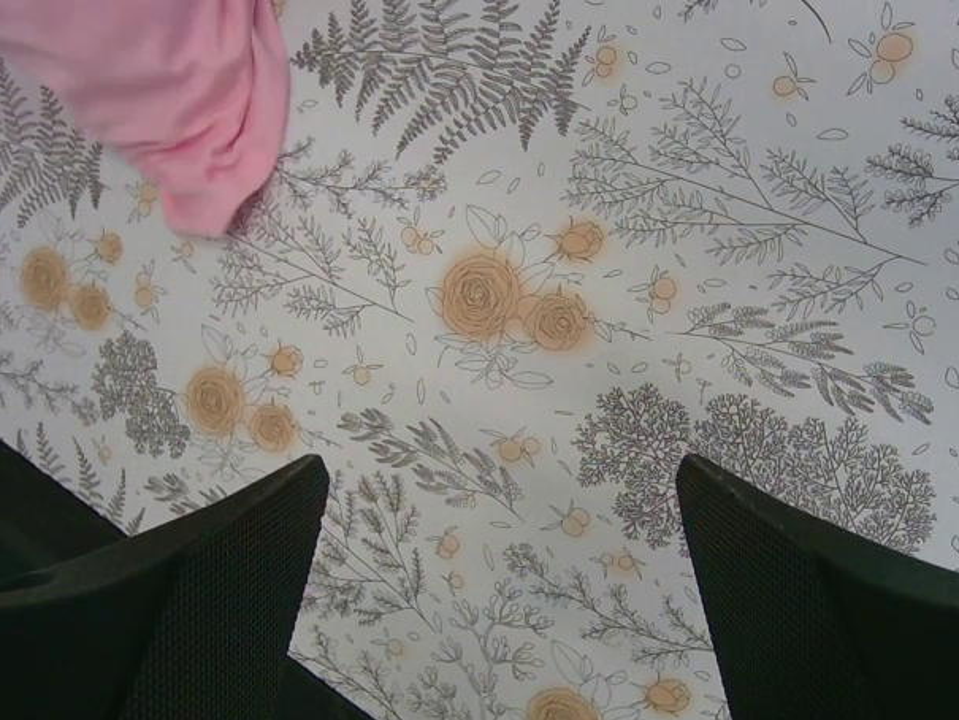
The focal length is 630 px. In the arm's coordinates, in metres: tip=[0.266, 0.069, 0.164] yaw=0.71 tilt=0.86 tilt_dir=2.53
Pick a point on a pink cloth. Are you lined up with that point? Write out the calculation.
Pink cloth: at (179, 83)
Spot straight below the gripper: (595, 412)
Gap right in the picture: about -0.228 m
Gap up in the picture: about 0.178 m
Picture right, in the arm's axes = (cos(yaw), sin(yaw)) = (cos(0.71), sin(0.71)) = (0.758, 0.652)
Picture up, in the arm's axes = (-sin(yaw), cos(yaw)) = (-0.652, 0.758)
Move = gap right * picture right + gap up * picture up = -0.228 * (0.758, 0.652) + 0.178 * (-0.652, 0.758) = (-0.289, -0.014) m
New position = tip + move = (0.266, 0.069) + (-0.289, -0.014) = (-0.023, 0.055) m
Distance to move = sqrt((-0.289)^2 + (-0.014)^2) = 0.289 m
Lined up (within 0.02 m)? 0.289 >= 0.02, so no
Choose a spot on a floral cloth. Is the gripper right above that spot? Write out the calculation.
Floral cloth: at (560, 246)
Spot straight below the gripper: (595, 412)
Gap right in the picture: about -0.016 m
Gap up in the picture: about 0.078 m
Picture right, in the arm's axes = (cos(yaw), sin(yaw)) = (cos(0.71), sin(0.71)) = (0.758, 0.652)
Picture up, in the arm's axes = (-sin(yaw), cos(yaw)) = (-0.652, 0.758)
Move = gap right * picture right + gap up * picture up = -0.016 * (0.758, 0.652) + 0.078 * (-0.652, 0.758) = (-0.063, 0.049) m
New position = tip + move = (0.266, 0.069) + (-0.063, 0.049) = (0.203, 0.118) m
Distance to move = sqrt((-0.063)^2 + 0.049^2) = 0.080 m
Lined up (within 0.02 m)? 0.080 >= 0.02, so no
